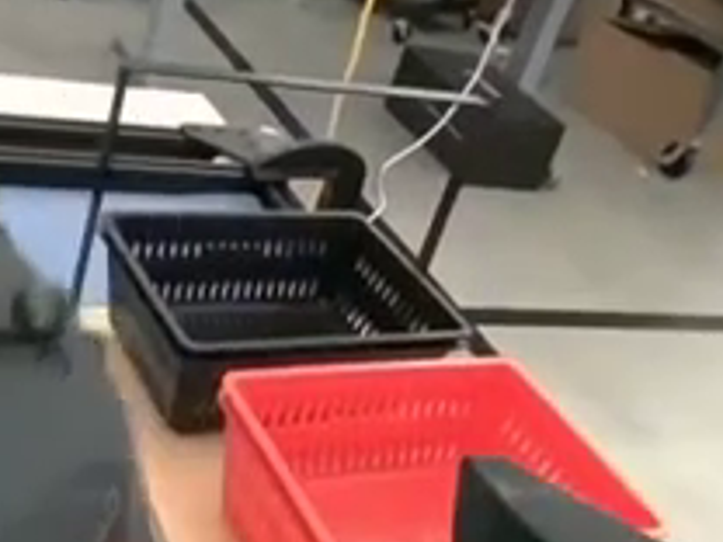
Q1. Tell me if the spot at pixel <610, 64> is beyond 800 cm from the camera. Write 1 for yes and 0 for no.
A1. 0

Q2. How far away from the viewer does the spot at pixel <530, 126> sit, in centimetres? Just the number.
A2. 319.3

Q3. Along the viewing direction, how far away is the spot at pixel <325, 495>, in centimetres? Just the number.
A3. 49.2

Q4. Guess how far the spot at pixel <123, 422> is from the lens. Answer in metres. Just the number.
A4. 0.207

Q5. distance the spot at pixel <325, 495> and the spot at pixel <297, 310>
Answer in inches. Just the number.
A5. 5.7

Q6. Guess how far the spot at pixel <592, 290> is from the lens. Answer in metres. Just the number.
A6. 2.872

